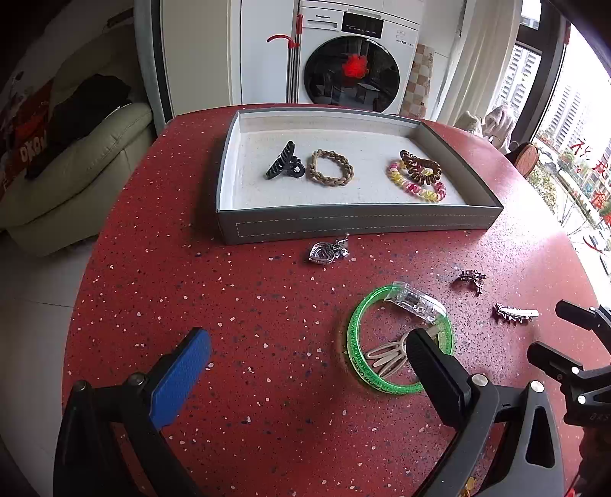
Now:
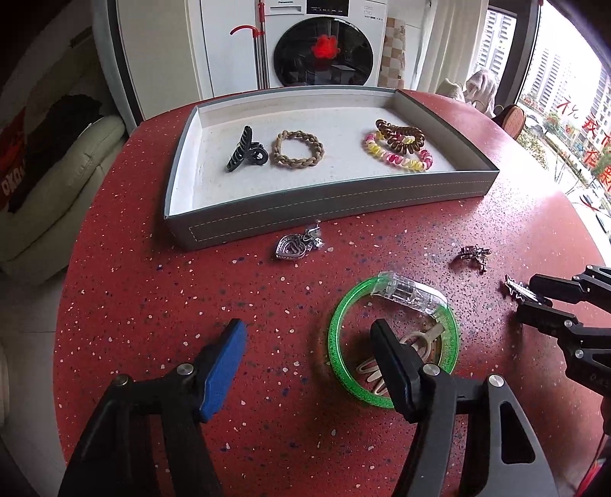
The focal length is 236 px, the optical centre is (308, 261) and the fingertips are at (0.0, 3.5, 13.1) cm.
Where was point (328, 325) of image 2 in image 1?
[348, 321]
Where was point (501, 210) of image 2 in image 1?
[501, 242]
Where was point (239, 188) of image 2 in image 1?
[277, 195]
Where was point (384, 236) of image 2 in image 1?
[398, 254]
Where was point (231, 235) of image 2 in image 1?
[270, 236]
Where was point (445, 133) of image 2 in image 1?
[459, 168]
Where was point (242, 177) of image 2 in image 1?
[280, 186]
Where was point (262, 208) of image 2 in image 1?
[302, 217]
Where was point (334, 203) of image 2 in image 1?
[360, 221]
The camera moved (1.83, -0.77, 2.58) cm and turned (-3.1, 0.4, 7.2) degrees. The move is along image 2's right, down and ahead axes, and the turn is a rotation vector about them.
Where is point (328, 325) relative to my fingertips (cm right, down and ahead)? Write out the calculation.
In image 1: (348, 321)
Lens distortion: small
Corrected for the turn = (348, 321) rotated by (3.1, -0.4, -7.2) degrees = (352, 302)
Shift in x = 352 - 328 = 24 px
Pixels from centre = 352 - 308 = 44 px
Depth = (focal length · move right - pixels from centre · move ahead) / shift = (236 · 1.83 - 44 · 2.58) / 24 = (431.88 - 113.52) / 24 = 318.36 / 24 = 13.3 cm
Right of the camera = (x - centre x) · depth / focal length = (328 - 308) · 13.3 / 236 = 1.1 cm
Down from the camera = (y - centre y) · depth / focal length = (325 - 261) · 13.3 / 236 = 3.6 cm
Offset = (right, down, depth) - fingertips = (1.1, 3.6, 13.3) - (0.0, 3.5, 13.1) = (1.1, 0.1, 0.2) cm
Is that point where the fingertips would close? yes
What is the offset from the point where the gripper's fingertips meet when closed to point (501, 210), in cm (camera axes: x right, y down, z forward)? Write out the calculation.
In image 1: (501, 242)
Lens distortion: too large to triangulate
Estimated depth ≈ 18.7 cm
Right of the camera ≈ 20.8 cm
Down from the camera ≈ -5.6 cm
Offset = (right, down, depth) - fingertips = (20.8, -5.6, 18.7) - (0.0, 3.5, 13.1) = (20.8, -9.1, 5.6) cm
Is that point where the fingertips would close? no
